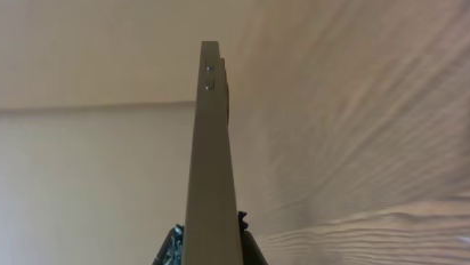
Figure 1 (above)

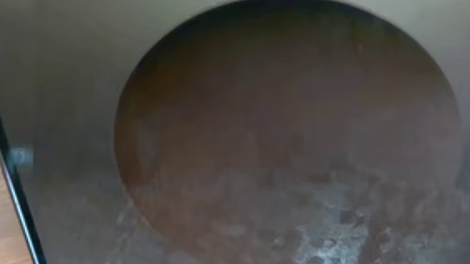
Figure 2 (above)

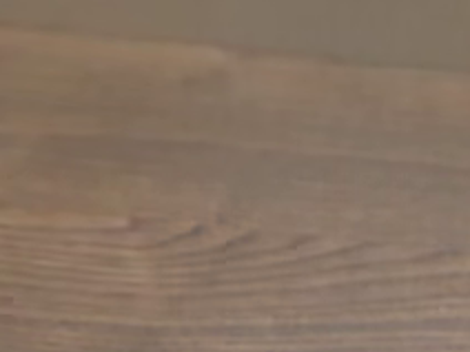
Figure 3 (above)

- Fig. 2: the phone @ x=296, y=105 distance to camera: 8 centimeters
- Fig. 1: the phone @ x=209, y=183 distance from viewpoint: 9 centimeters
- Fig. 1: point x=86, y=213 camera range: 94 centimeters
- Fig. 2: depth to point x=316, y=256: 9 centimeters
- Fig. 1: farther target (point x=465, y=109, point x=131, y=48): point x=131, y=48
